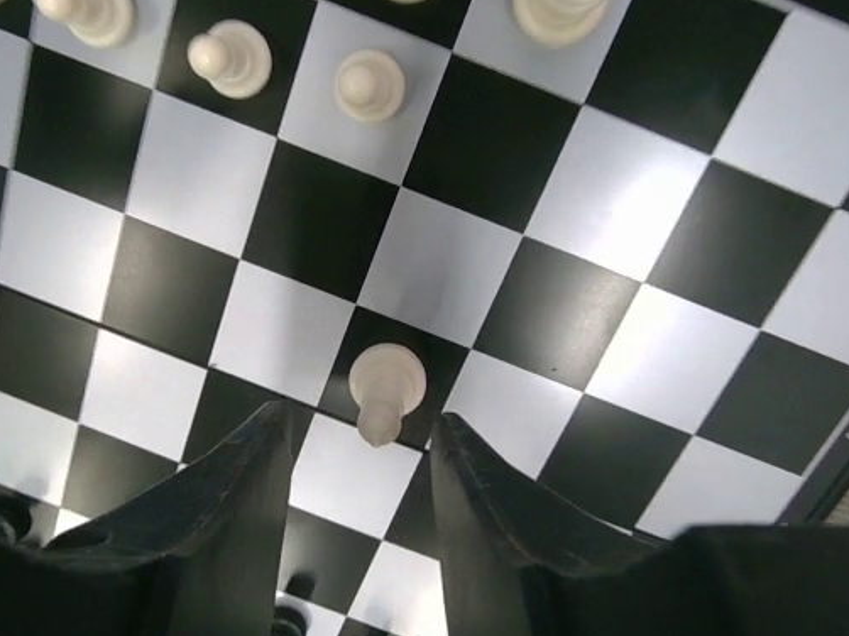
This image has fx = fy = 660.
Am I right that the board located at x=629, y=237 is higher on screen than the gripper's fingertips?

yes

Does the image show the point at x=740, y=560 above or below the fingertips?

below

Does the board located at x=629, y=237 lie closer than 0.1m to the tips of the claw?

yes

